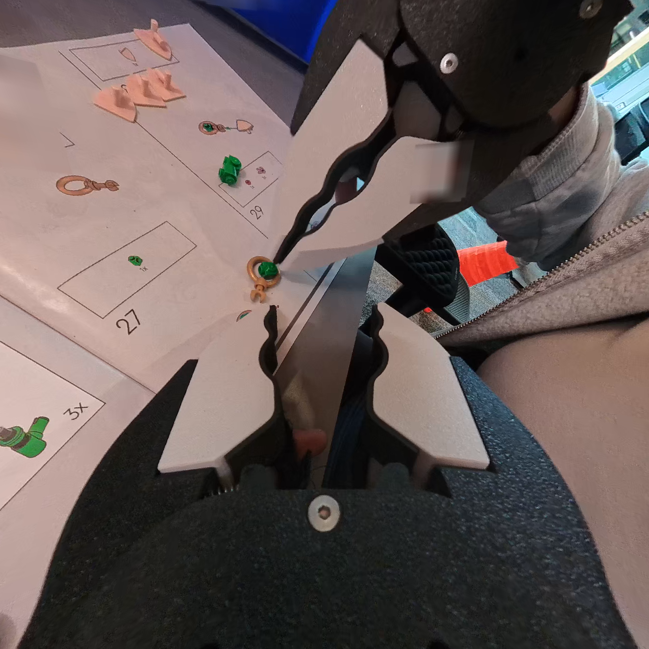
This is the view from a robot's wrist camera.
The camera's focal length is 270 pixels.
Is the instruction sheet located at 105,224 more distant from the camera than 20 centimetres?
no
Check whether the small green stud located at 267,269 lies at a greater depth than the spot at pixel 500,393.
no
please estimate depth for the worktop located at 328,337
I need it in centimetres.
Around 16.5 centimetres.
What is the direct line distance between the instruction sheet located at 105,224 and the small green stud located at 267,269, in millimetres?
approx 72 millimetres
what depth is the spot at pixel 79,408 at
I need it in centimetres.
I'd say 9.4 centimetres.
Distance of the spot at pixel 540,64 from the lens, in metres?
Its depth is about 0.094 metres.
